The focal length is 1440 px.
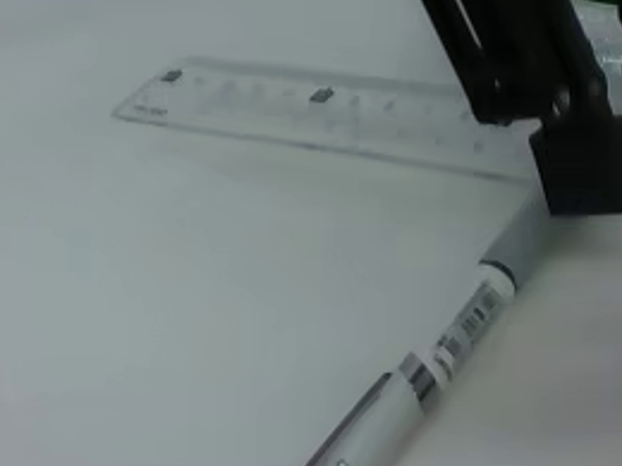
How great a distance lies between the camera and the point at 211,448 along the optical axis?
341 millimetres

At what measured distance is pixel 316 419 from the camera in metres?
0.341

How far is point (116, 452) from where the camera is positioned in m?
0.345

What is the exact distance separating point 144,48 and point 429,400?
0.171m

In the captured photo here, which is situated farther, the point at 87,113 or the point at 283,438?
the point at 87,113

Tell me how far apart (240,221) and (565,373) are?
0.330 feet

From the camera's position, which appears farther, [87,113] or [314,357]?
[87,113]

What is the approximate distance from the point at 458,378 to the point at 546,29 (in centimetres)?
9.6

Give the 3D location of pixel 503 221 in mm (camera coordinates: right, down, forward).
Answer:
(49, -3, 374)

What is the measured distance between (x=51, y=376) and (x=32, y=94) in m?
0.116

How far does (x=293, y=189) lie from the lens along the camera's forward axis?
396mm

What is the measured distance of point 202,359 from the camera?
360 millimetres

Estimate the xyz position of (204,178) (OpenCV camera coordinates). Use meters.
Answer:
(-0.030, -0.016, 0.406)

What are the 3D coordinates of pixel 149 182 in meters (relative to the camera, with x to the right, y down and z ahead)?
(-0.046, -0.014, 0.408)

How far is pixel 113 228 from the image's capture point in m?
0.398

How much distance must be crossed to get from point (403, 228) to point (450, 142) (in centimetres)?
3.5

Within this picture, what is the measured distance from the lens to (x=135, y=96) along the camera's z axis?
0.436 meters

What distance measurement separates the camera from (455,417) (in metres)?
0.335

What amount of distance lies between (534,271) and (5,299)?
0.139 m

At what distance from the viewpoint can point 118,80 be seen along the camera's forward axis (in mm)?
443
